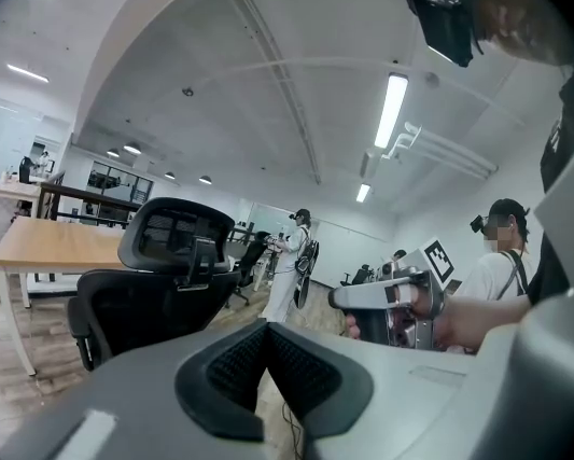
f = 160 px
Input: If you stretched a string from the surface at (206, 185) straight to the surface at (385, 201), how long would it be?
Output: 6.876 metres
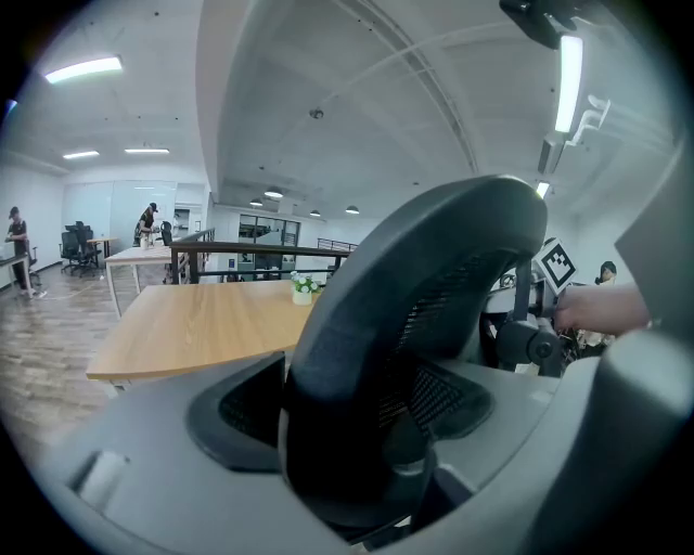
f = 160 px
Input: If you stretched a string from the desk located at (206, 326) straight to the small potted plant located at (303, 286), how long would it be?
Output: 0.505 metres
